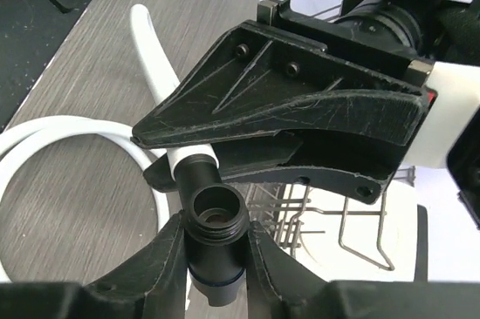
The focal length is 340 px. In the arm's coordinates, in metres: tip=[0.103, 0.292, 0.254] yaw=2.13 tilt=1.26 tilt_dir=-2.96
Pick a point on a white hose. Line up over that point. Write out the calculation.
White hose: pixel (27, 138)
Where the gripper would land: (20, 240)
Gap right in the picture ≈ -0.012 m (as if seen from straight overhead; perspective puts the point's pixel right of the landing spot)
Gap up in the picture ≈ 0.088 m
Picture right, in the arm's axes = (cos(yaw), sin(yaw)) = (cos(2.13), sin(2.13)) = (-0.531, 0.848)
Picture up, in the arm's axes = (-sin(yaw), cos(yaw)) = (-0.848, -0.531)
Move = gap right * picture right + gap up * picture up = -0.012 * (-0.531, 0.848) + 0.088 * (-0.848, -0.531) = (-0.068, -0.057) m
Target = tip + move = (0.103, 0.292) + (-0.068, -0.057) = (0.035, 0.235) m
Distance to move = sqrt((-0.068)^2 + (-0.057)^2) = 0.089 m
Lined up to begin with (within 0.02 m)? 0.089 >= 0.02, so no
